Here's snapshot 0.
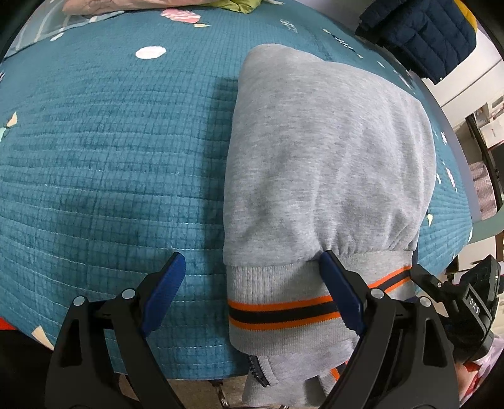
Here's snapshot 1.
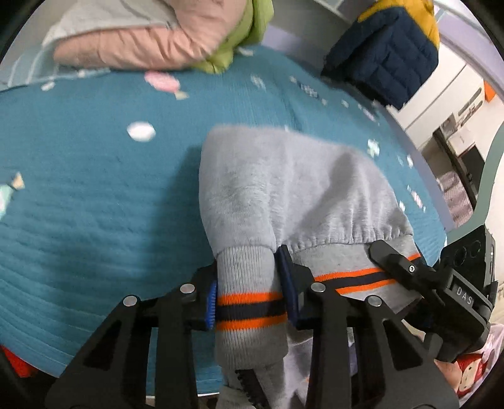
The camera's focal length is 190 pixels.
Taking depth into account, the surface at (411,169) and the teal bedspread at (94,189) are 46.0 inches apart.
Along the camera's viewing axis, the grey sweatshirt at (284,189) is 6.4 inches out.
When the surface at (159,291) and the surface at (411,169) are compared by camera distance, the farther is the surface at (411,169).
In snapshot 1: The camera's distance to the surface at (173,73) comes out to 13.7 inches.
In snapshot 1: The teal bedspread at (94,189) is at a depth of 6.9 inches.
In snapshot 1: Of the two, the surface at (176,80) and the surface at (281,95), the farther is the surface at (281,95).
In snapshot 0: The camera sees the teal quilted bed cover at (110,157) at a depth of 4.8 inches.
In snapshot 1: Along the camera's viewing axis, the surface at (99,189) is 7.0 inches out.
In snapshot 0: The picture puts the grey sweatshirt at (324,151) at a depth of 4.4 inches.
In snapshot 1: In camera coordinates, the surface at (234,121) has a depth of 13.3 inches.
